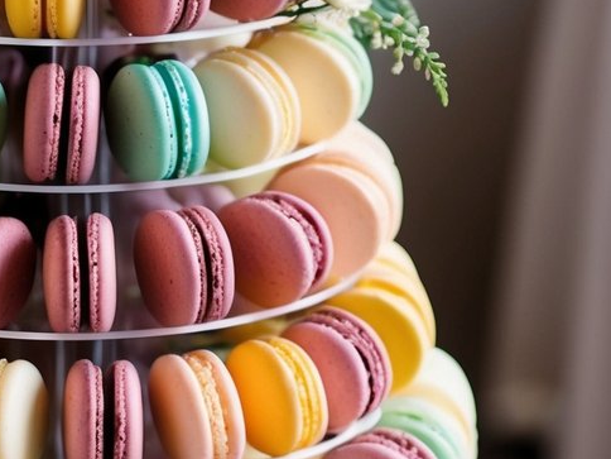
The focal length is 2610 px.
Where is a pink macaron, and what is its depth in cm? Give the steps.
Position in the image: (183, 264)
Opposite edges: (171, 208), (197, 323)
Span in the image = sqrt((197 - 171)^2 + (323 - 208)^2) = 118 px
Real span ≈ 4.2 cm
Distance = focal length * real span / span in the image = 2610 * 4.2 / 118 = 92.9 cm
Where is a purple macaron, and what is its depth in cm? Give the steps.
Position in the image: (345, 362)
Opposite edges: (320, 306), (367, 412)
Span in the image = sqrt((367 - 320)^2 + (412 - 306)^2) = 116 px
Real span ≈ 4.2 cm
Distance = focal length * real span / span in the image = 2610 * 4.2 / 116 = 94.5 cm
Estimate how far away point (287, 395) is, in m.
0.925
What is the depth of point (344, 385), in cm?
94.2
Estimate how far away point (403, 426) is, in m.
0.984
